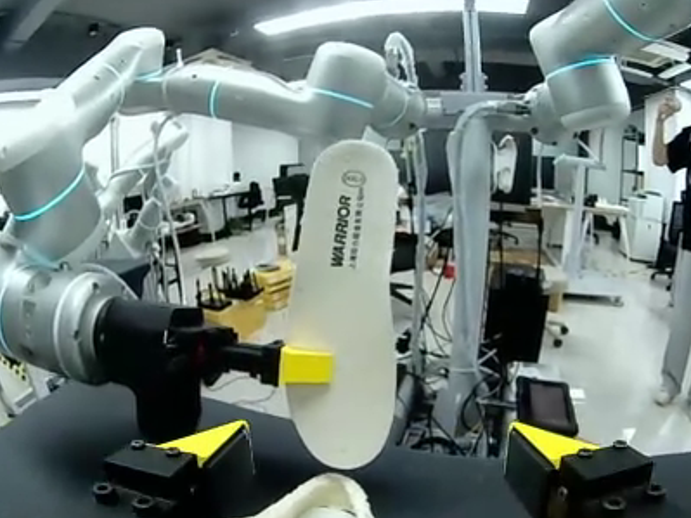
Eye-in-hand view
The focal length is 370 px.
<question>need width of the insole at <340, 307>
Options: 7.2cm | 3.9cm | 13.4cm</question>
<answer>7.2cm</answer>
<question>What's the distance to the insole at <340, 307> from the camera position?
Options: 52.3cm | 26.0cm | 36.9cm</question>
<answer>26.0cm</answer>
